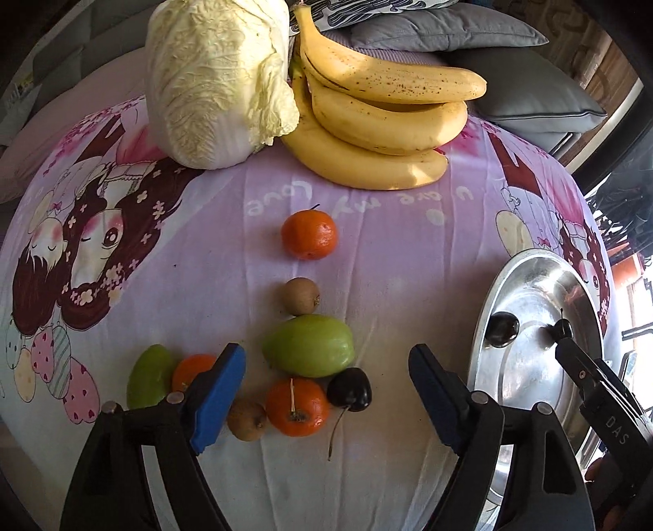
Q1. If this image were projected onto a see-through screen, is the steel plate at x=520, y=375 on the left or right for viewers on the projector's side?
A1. Right

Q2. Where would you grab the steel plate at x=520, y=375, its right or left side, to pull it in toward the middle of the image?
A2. Left

